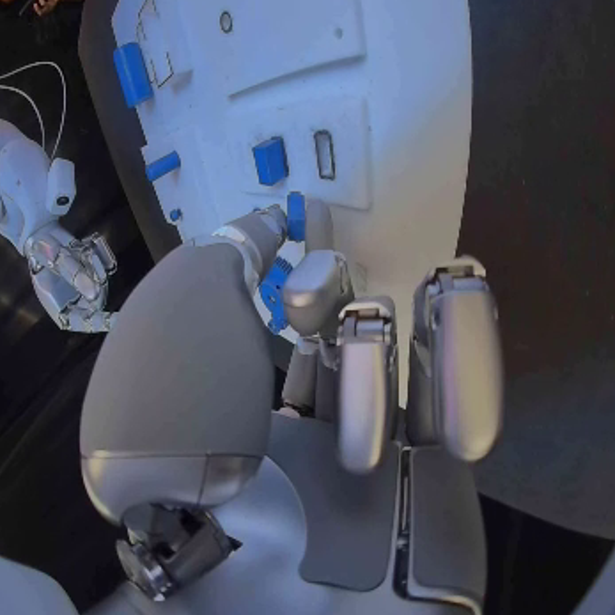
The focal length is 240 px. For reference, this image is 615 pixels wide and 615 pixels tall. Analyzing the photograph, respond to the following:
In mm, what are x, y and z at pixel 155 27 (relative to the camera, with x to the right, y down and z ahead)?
(-128, -196, 123)

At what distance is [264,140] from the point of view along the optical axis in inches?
5.75

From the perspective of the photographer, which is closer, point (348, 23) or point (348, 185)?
point (348, 23)

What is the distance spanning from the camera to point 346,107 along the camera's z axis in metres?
0.11

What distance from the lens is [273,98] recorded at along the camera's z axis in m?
0.14

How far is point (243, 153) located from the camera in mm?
176

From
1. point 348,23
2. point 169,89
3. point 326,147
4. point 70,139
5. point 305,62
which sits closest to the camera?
point 348,23

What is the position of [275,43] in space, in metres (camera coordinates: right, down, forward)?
(-0.014, -0.122, 0.105)

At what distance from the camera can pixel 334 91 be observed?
114 millimetres

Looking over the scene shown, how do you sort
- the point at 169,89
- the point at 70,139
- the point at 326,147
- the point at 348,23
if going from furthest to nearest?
the point at 70,139
the point at 169,89
the point at 326,147
the point at 348,23

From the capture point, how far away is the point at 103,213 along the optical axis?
32.93 inches

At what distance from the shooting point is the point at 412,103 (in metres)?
0.10

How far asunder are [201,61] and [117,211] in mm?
1132

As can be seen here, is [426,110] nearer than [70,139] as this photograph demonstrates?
Yes

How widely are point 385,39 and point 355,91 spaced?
0.093 ft

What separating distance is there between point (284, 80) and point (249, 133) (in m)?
0.05

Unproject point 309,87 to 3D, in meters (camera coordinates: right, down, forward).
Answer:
(0.004, -0.104, 0.120)

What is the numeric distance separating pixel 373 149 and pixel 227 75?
113 millimetres

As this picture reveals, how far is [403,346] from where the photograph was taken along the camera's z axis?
19.4cm

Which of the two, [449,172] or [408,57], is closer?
[408,57]

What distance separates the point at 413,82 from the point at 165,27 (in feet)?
0.65

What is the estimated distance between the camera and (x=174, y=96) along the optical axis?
7.25 inches

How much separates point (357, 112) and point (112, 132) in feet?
1.83
